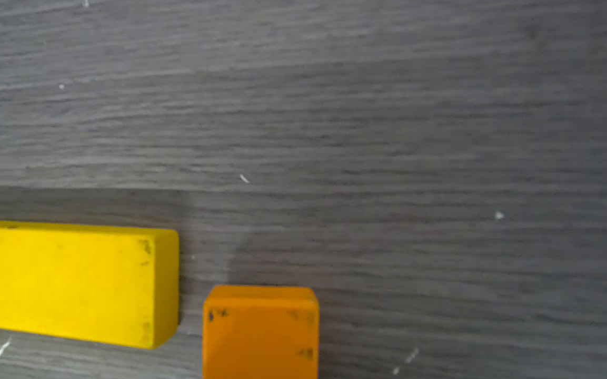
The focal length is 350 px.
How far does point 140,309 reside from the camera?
3.51 inches

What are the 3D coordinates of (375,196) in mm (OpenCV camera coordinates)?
(18, 2, 96)

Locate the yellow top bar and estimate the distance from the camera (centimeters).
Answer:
[35, 282], 9.4 centimeters

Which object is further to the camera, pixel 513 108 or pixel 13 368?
pixel 13 368

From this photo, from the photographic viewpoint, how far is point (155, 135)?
0.342ft

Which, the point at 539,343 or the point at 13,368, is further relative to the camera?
the point at 13,368

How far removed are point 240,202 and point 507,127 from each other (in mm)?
70

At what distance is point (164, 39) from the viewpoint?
104 millimetres

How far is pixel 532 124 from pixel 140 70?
107mm

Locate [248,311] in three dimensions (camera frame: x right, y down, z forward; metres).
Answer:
(-0.013, 0.026, 0.079)

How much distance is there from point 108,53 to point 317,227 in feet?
0.271

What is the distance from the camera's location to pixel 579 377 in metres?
0.089

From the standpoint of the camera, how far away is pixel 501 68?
9.2cm

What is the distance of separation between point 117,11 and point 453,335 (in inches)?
5.11

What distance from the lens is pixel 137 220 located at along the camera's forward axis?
0.105 m

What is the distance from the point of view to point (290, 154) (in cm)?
9.9

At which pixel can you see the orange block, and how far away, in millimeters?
[261,343], 79 millimeters

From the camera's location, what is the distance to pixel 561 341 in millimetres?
90
